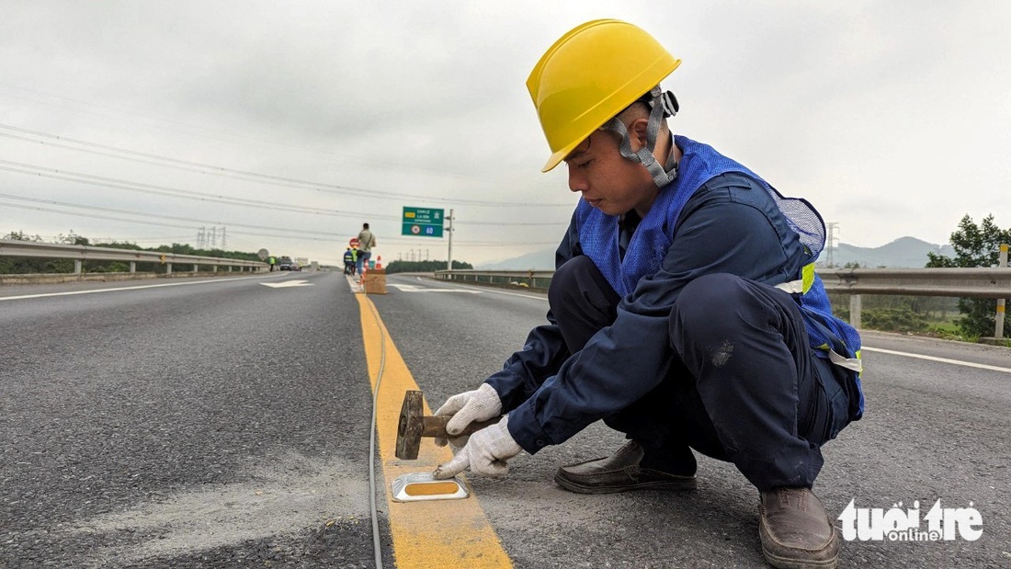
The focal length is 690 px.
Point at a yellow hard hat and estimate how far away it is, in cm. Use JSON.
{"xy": [594, 80], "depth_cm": 132.3}
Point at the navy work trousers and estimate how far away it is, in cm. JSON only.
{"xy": [720, 377], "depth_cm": 116.2}
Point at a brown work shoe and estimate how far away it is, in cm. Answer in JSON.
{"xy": [619, 474], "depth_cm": 146.9}
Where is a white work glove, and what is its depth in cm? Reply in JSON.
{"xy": [482, 453], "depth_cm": 133.7}
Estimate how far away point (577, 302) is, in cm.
154.1
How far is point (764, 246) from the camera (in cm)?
123.9
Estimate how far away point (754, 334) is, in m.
1.146
